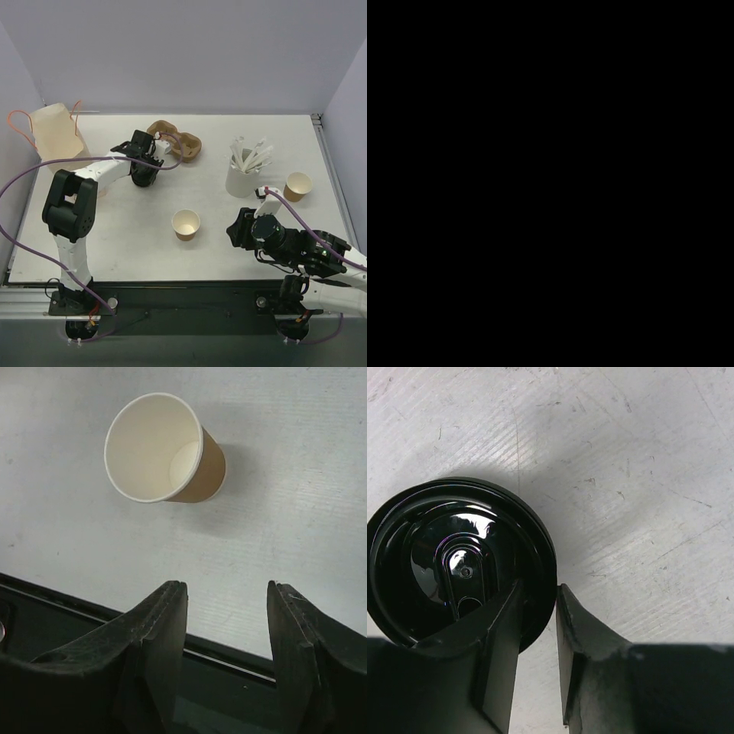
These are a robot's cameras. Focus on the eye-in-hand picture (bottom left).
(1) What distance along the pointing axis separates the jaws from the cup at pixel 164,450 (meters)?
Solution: 0.218 m from the fingertips.
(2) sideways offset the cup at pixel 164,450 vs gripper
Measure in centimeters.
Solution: Approximately 5.9 cm to the left.
